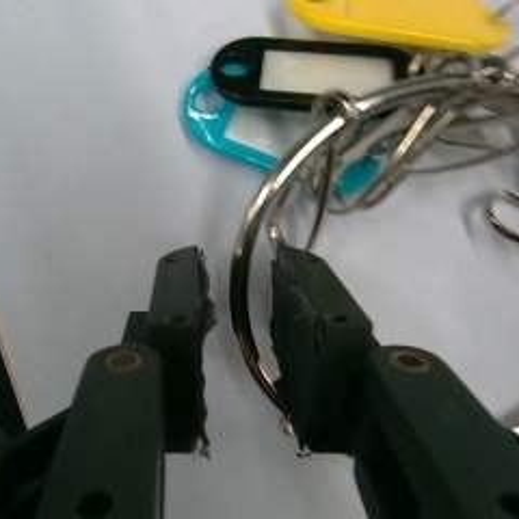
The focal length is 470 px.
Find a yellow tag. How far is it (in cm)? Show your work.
Position in the image: (401, 20)
Endpoints: (310, 27), (509, 27)
Span in pixels = 509 - 310 = 199 px
Real span ~ 4.1 cm
Distance from the camera = focal length * real span / span in pixels = 470 * 4.1 / 199 = 9.7 cm
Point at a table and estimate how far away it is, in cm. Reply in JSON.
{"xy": [65, 163], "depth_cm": 11.9}
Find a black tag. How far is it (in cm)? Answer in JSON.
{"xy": [314, 63], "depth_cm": 11.2}
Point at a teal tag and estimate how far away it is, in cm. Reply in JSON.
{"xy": [249, 124], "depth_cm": 11.1}
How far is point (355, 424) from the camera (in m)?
0.07
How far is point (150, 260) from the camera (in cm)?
11.8
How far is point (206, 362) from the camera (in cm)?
11.8
